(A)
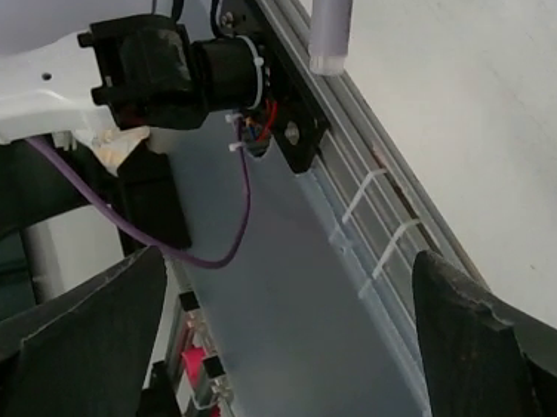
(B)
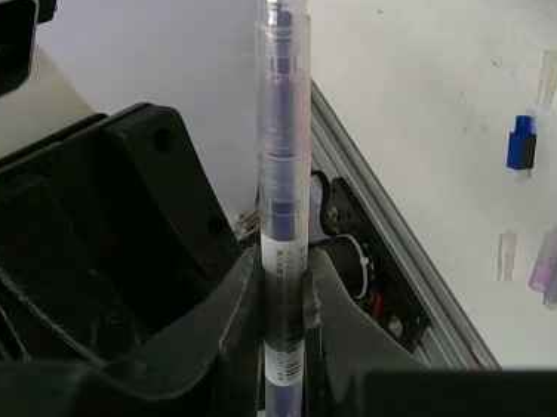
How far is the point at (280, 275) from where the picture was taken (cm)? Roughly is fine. 13
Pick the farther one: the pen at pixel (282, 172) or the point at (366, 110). point at (366, 110)
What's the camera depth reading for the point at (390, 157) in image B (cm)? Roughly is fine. 52
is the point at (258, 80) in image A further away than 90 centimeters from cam No
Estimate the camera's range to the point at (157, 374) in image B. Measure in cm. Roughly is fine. 7
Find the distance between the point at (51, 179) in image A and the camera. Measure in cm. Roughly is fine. 195
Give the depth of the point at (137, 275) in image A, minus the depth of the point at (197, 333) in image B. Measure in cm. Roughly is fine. 4
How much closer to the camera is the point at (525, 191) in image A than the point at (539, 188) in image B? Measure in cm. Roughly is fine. 7
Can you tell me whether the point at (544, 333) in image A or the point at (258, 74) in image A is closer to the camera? point at (544, 333) in image A
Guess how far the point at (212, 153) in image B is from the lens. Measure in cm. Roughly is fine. 84
